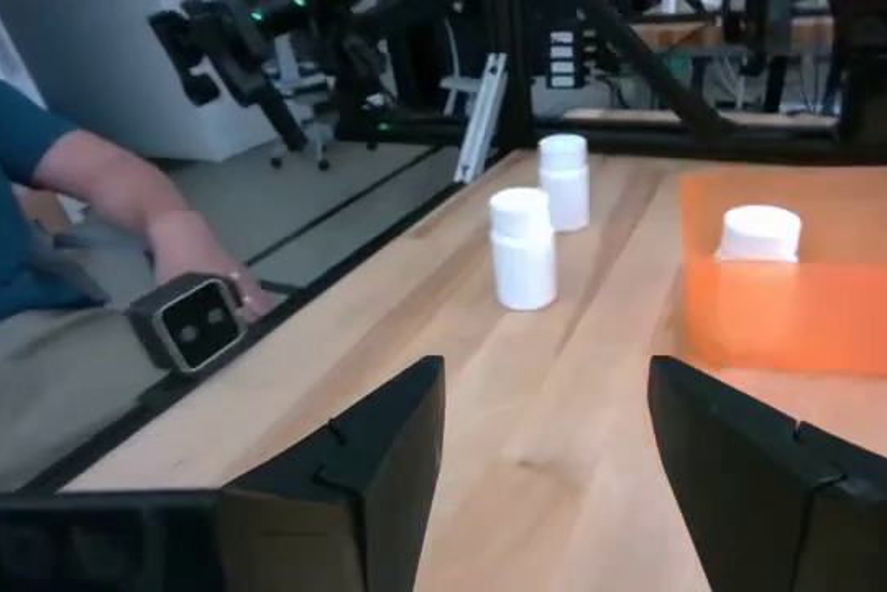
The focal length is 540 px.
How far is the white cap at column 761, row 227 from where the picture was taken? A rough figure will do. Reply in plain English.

I'd estimate 26 cm.

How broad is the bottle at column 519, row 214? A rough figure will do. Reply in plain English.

Maybe 4 cm.

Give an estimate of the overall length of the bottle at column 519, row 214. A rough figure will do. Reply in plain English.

8 cm end to end.

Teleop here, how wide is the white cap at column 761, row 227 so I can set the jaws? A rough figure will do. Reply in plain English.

Close to 4 cm.

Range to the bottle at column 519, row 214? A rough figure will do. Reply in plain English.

31 cm or so.

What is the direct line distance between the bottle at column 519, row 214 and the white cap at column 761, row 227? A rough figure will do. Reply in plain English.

About 13 cm, straight-line.

